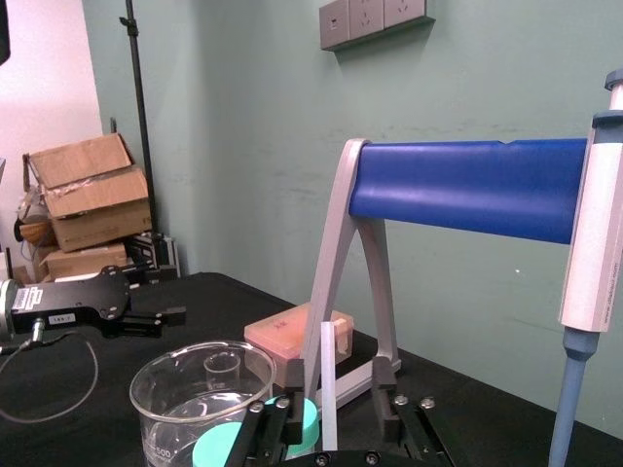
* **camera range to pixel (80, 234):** 163 cm
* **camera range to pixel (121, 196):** 165 cm
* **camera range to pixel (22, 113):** 203 cm
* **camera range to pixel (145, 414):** 22 cm
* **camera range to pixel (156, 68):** 155 cm
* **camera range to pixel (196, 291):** 76 cm
